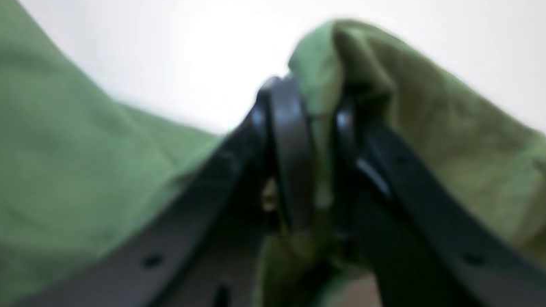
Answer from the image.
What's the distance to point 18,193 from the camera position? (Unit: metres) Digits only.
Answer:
0.260
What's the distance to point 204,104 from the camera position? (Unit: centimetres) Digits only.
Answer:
24.8
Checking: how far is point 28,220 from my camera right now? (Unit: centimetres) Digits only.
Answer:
25.4
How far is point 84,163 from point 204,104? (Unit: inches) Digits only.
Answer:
3.4
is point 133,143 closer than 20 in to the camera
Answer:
Yep
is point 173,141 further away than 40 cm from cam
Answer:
Nope
